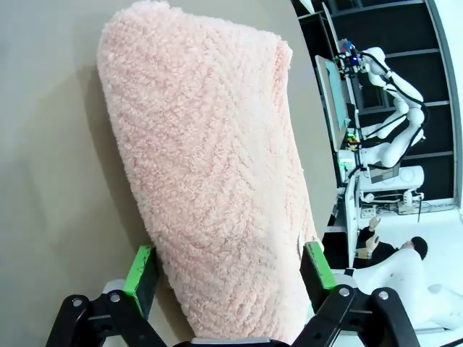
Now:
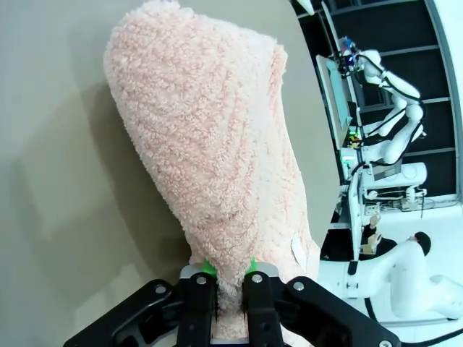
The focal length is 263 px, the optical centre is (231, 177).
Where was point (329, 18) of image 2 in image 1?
[329, 19]
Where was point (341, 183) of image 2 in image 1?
[338, 186]
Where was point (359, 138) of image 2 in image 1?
[357, 140]
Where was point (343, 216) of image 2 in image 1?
[338, 219]
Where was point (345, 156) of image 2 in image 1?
[342, 158]
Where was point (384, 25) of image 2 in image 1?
[385, 27]
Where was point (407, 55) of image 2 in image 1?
[407, 58]
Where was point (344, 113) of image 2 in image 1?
[343, 114]
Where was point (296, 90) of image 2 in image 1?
[294, 89]
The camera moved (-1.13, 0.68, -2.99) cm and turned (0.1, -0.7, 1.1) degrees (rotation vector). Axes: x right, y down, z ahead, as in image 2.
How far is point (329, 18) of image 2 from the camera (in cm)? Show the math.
Match in image 1: (329, 19)
Lens distortion: too large to triangulate
Estimated depth ≈ 314.8 cm
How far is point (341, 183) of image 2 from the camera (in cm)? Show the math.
Match in image 1: (338, 186)
Lens distortion: too large to triangulate
Estimated depth ≈ 160.9 cm
